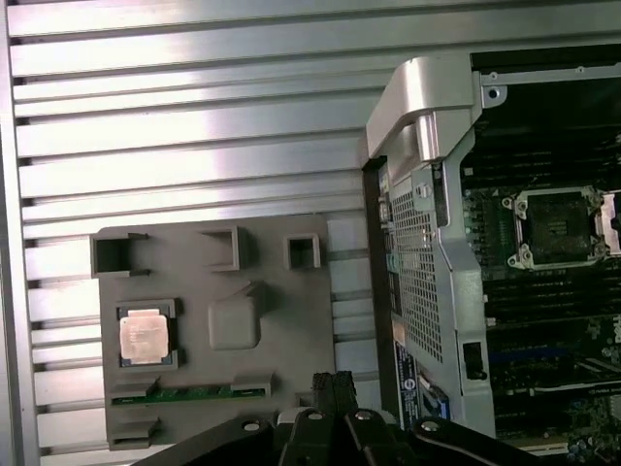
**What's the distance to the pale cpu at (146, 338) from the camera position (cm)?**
The pale cpu at (146, 338) sits about 34.7 cm away.

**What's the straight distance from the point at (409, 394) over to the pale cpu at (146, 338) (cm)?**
approx 24.7 cm

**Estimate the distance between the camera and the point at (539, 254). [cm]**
It's 35.8 cm away.

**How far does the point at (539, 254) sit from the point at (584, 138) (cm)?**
The distance is about 12.0 cm.

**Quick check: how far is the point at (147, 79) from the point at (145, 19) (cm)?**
~6.0 cm

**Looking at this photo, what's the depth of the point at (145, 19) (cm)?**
37.7 cm, roughly.

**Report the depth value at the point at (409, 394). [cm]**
It's 35.4 cm away.

